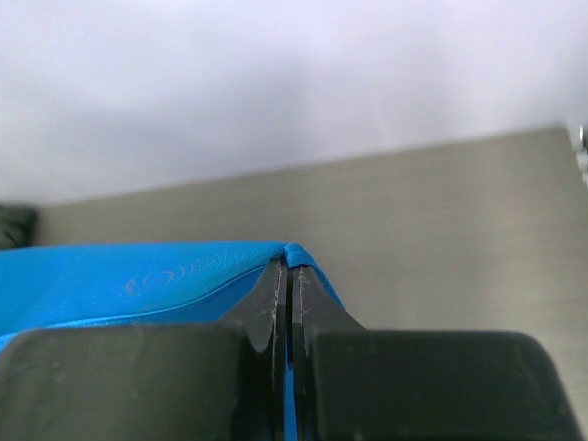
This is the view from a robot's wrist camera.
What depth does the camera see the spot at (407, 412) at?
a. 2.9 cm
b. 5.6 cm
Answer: a
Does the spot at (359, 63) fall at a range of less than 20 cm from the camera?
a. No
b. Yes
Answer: a
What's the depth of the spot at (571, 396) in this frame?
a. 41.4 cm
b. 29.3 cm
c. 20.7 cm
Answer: a
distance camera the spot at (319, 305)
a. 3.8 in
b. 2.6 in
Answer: a
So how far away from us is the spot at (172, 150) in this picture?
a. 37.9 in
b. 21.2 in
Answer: b
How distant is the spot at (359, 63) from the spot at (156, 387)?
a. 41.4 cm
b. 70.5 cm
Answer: a
